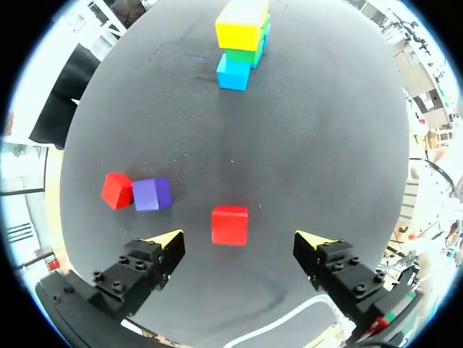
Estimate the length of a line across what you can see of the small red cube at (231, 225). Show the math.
Physical size: about 3.0 cm
Edges: (212, 225), (247, 225)
Size in pixels = 247 - 212 = 35 px
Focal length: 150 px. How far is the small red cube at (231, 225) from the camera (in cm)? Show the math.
Distance from the camera = focal length * physical size / size in pixels = 150 * 3.0 / 35 = 12.9 cm
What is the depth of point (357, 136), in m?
0.153
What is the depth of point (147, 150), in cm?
15.4
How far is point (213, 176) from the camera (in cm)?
15.5
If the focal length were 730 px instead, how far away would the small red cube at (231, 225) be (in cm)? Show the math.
Distance from the camera = focal length * physical size / size in pixels = 730 * 3.0 / 35 = 62.6 cm
